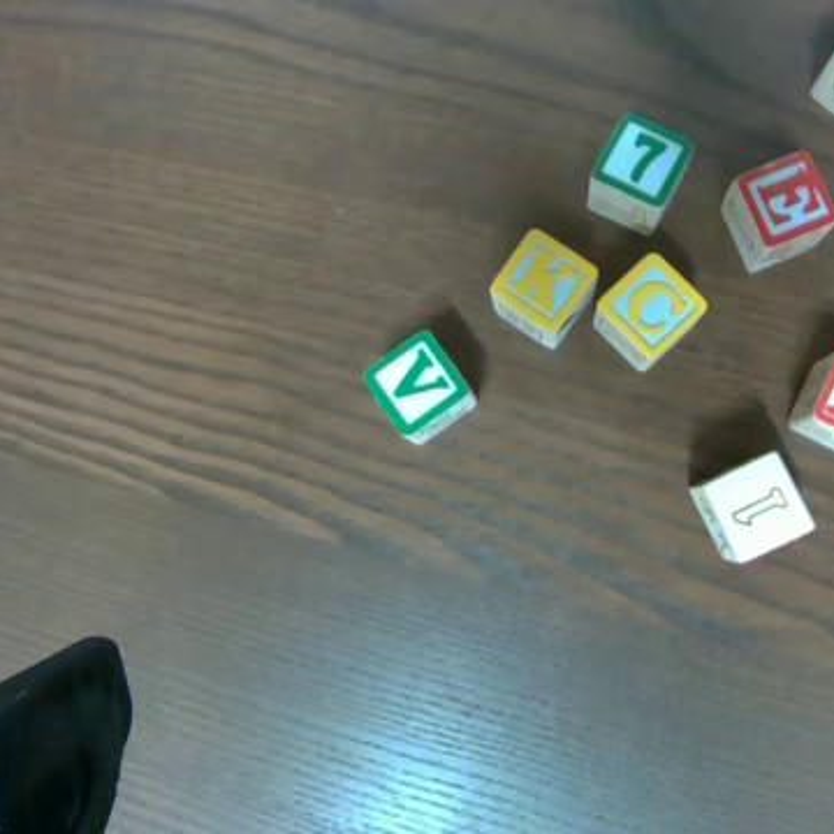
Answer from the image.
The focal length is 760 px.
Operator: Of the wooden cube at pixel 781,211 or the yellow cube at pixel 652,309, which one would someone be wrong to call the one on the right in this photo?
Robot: the yellow cube
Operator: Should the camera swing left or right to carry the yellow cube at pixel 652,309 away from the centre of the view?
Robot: left
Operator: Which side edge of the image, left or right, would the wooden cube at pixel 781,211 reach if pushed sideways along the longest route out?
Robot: left
